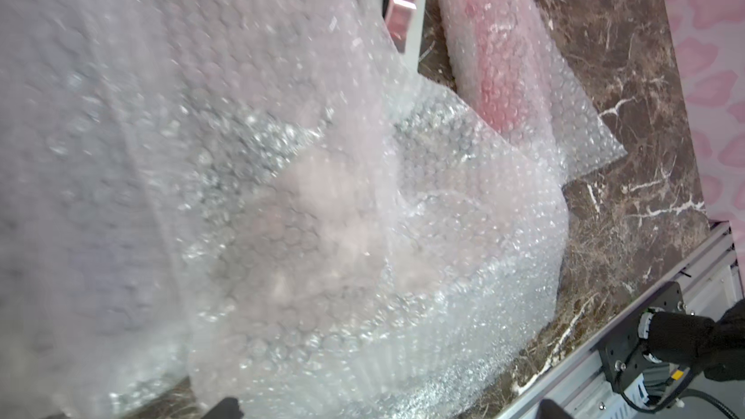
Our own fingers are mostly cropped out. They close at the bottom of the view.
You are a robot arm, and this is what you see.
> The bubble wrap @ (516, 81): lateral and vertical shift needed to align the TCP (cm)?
right: 11.3 cm and up: 8.8 cm
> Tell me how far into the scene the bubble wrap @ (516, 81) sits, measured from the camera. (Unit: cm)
roughly 25.8 cm
